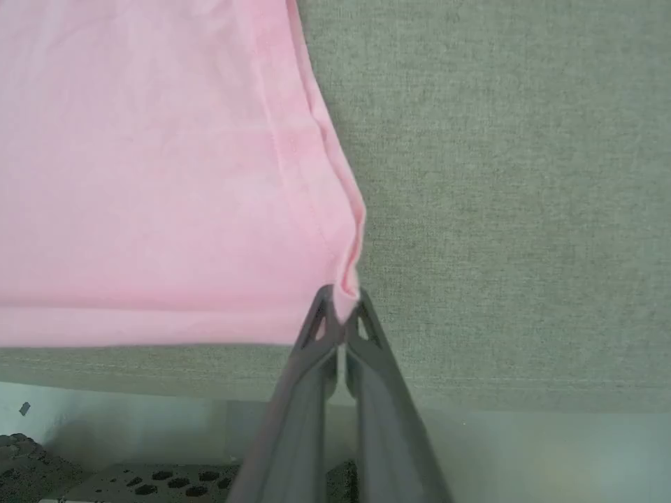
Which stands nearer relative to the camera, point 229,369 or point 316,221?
point 316,221

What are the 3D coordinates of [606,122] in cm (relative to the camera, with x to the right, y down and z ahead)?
(12.4, -5.9, 15.1)

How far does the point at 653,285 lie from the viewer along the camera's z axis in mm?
145

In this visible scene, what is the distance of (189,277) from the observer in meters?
0.147

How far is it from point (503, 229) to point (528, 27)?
3.74 inches

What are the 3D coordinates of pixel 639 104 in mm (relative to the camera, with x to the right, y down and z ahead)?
(141, -68, 150)

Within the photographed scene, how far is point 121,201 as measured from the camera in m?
0.148

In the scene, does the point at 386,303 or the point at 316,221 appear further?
the point at 386,303

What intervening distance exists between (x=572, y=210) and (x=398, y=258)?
80mm

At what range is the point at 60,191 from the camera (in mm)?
149

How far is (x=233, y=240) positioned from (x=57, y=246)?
0.264ft

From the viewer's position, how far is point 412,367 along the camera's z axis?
155 millimetres

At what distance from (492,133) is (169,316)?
0.164 m

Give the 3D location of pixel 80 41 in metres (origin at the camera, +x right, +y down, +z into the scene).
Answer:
(-0.110, -0.090, 0.144)

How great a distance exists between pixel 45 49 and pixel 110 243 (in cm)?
9.0

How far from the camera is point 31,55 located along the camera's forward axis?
14.7 cm

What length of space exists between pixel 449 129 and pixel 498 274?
0.225 ft

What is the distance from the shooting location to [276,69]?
0.138 m

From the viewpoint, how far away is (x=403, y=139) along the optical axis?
0.154 meters

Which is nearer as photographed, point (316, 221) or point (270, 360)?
point (316, 221)

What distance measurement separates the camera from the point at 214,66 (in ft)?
0.457
